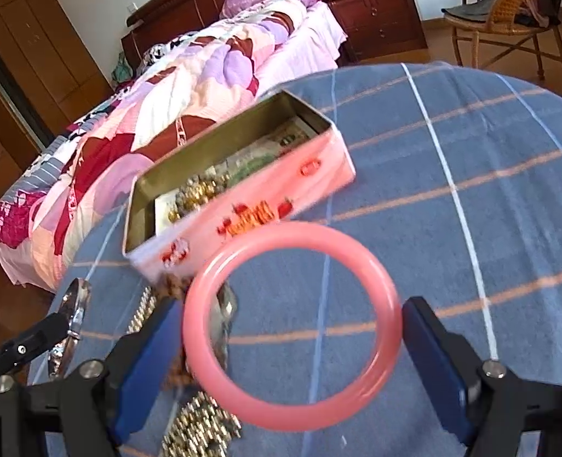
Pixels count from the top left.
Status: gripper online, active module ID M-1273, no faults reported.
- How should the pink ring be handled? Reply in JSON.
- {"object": "pink ring", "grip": "hold gently by the rim", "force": "light", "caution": "avoid squeezing it hard, as it may bend or crack"}
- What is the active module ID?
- The active module ID is M-1273.
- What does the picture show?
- A gripper's two jaws are on either side of a pink ring above a blue checked cloth, with an open box and gold beaded pieces nearby and a bed behind.
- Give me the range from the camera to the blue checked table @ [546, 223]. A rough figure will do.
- The blue checked table @ [546, 223] lies at roughly 151 mm from the camera.
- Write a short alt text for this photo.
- A pink ring between gripper jaws over a blue checked cloth, beside an open box of trinkets.
